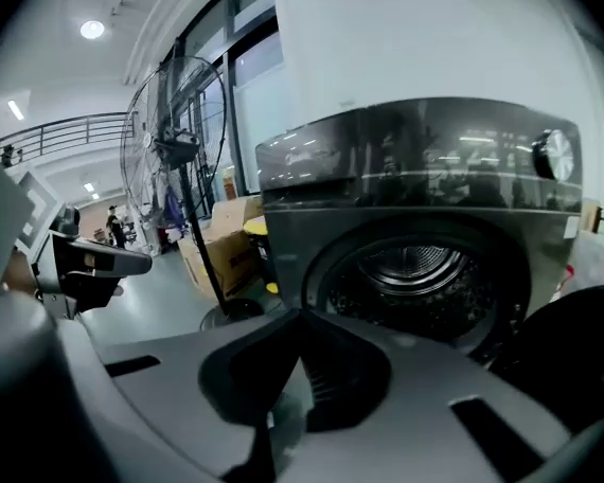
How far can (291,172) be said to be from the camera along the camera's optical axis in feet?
0.827

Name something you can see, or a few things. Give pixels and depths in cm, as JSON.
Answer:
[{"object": "drum", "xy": [426, 270], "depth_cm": 60.8}]

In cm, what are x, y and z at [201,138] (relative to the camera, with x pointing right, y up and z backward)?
(-148.9, 151.5, -187.3)

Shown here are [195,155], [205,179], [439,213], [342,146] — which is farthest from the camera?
[205,179]

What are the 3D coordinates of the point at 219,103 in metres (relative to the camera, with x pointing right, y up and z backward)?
(-1.078, 1.793, -1.532)

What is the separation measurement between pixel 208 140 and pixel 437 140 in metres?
2.637

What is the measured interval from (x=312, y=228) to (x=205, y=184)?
256.2 cm

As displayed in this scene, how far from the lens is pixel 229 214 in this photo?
4.294 ft

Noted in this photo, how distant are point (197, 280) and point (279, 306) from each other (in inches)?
29.59

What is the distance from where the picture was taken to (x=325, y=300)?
34.4cm

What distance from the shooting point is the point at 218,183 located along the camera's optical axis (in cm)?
202.9

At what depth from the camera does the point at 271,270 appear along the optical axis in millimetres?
1094

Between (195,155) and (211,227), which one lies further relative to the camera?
(211,227)

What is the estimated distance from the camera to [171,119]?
2.035m

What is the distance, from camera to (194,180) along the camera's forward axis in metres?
2.205

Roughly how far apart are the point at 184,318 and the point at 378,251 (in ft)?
4.437

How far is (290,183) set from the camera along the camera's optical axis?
0.857ft

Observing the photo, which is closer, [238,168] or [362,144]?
[362,144]
